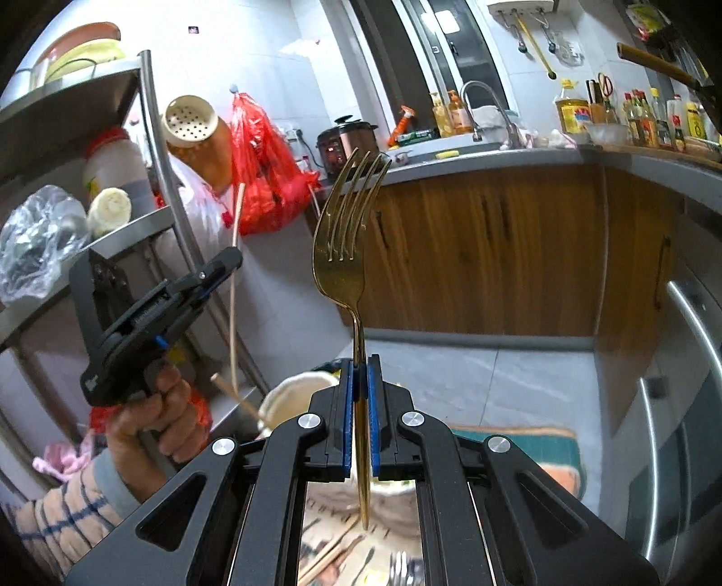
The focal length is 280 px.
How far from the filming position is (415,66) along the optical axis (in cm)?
115.0

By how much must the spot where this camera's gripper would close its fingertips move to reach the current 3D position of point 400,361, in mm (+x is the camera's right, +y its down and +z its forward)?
(175, 246, 1090)

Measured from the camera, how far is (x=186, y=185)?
574mm

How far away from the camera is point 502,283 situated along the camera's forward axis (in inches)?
35.92

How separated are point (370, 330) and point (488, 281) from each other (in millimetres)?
642

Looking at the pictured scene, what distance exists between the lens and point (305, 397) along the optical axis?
25.7cm

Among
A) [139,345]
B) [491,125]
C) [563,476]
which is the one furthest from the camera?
[491,125]

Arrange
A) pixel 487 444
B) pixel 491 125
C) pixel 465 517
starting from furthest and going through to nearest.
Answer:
pixel 491 125 > pixel 487 444 > pixel 465 517

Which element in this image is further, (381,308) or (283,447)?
(381,308)

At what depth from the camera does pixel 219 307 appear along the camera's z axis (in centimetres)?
50.9

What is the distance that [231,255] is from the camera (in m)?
0.213

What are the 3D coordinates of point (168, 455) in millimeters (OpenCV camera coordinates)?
(-156, 126, 157)

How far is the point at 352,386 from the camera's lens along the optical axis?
0.097 metres

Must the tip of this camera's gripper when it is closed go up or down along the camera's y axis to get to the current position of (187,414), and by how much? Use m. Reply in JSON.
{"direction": "down", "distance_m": 0.055}

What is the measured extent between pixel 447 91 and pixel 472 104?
16.9 centimetres

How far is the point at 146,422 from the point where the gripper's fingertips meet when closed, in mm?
172

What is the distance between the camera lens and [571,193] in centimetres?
63.3

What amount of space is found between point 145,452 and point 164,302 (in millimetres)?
129

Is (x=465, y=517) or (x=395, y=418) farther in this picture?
(x=395, y=418)

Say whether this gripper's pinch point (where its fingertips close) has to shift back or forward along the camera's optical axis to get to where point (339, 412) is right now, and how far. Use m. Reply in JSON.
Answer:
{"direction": "back", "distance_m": 0.047}

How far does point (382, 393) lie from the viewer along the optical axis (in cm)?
9.1

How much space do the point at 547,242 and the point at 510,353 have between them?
505mm

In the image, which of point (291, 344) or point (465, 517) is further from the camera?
point (291, 344)

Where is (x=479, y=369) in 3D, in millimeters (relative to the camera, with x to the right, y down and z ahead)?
(474, 287, 1028)

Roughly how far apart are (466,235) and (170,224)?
86.8 cm

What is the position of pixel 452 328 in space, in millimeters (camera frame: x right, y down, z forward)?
(385, 128, 1134)

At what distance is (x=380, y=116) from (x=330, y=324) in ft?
4.072
